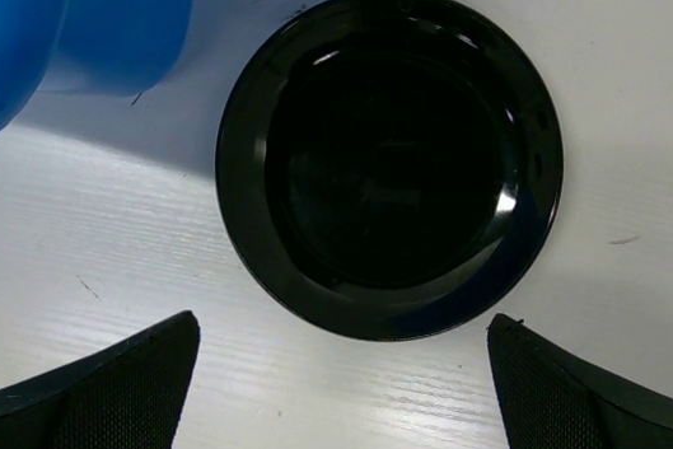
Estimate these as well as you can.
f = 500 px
how far forward along the gripper's axis is the black dish at (391, 163) relative to the finger tips
Report lengths in centimeters.
Answer: 9.6 centimeters.
Give me the side offset to the black dish at (391, 163), measured from the fingertips. Report lengths in centimeters.
Answer: 1.9 centimeters right to line up with the black dish at (391, 163).
